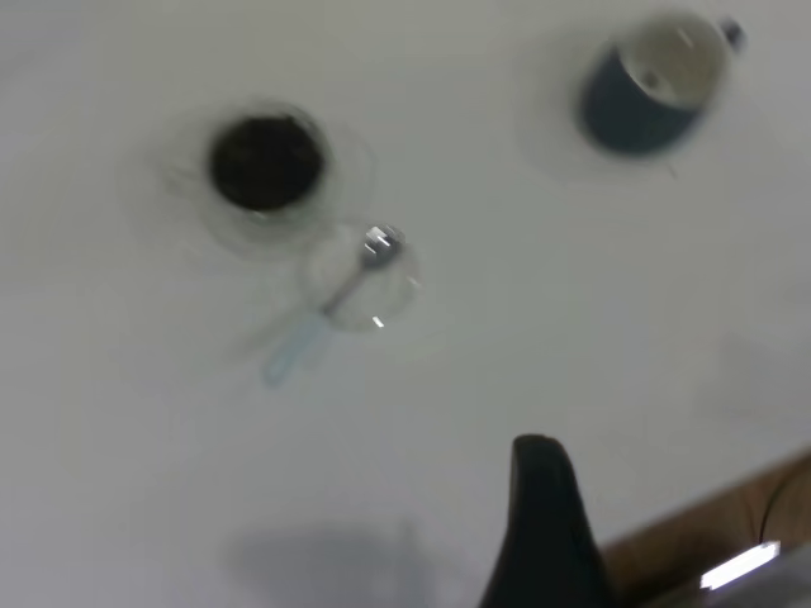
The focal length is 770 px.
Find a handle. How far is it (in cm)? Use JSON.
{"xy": [299, 341], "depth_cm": 56.8}
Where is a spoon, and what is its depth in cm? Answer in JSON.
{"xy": [382, 247], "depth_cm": 59.2}
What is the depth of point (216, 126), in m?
0.610
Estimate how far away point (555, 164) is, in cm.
62.2
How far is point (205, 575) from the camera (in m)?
0.521
